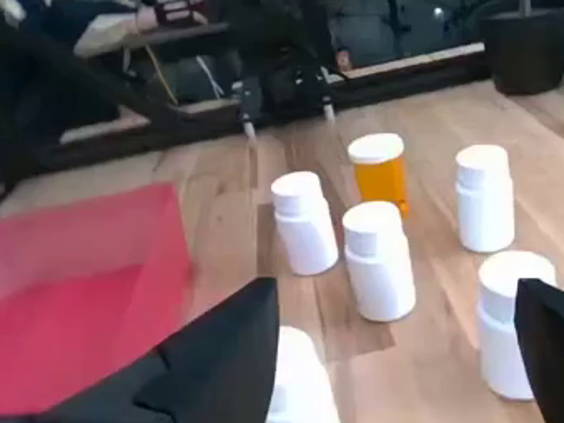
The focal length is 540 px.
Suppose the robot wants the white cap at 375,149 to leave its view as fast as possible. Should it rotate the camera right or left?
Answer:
left
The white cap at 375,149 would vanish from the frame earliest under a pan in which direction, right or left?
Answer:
left
